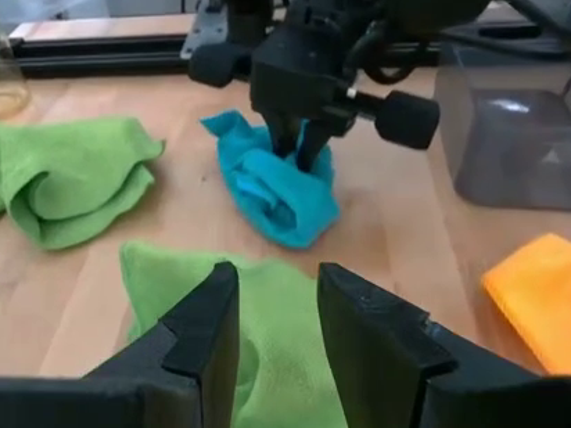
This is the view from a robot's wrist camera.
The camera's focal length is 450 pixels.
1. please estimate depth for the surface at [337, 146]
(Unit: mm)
437 mm
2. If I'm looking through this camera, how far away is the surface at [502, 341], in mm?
295 mm
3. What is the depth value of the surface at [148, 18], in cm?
65.1 cm
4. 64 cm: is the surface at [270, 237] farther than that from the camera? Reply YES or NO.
NO
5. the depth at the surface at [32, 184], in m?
0.336 m
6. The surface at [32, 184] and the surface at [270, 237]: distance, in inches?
7.6 in
